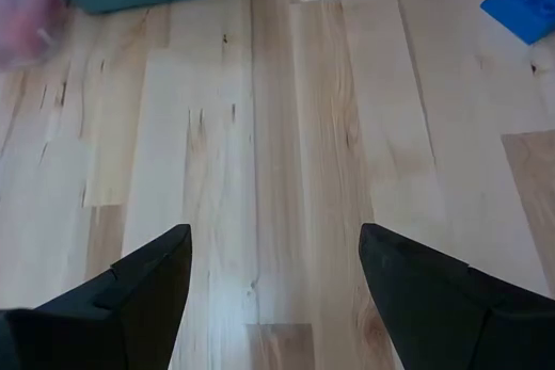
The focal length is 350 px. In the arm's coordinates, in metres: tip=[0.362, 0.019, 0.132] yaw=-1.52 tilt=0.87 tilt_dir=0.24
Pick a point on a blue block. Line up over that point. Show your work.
Blue block: at (533, 9)
Going straight down, the gripper lands at: (305, 303)
Error right in the image ≈ 0.177 m
Error up in the image ≈ 0.184 m
Image right, in the arm's axes = (cos(yaw), sin(yaw)) = (cos(-1.52), sin(-1.52)) = (0.051, -0.999)
Image up, in the arm's axes = (-sin(yaw), cos(yaw)) = (0.999, 0.051)
Move = error right × image right + error up × image up = 0.177 × (0.051, -0.999) + 0.184 × (0.999, 0.051) = (0.193, -0.167) m
Goal = tip + move = (0.362, 0.019) + (0.193, -0.167) = (0.555, -0.148) m
Length of the move = √(0.193² + (-0.167)²) = 0.255 m
Lined up to begin with (within 0.02 m)? 0.255 ≥ 0.02, so no
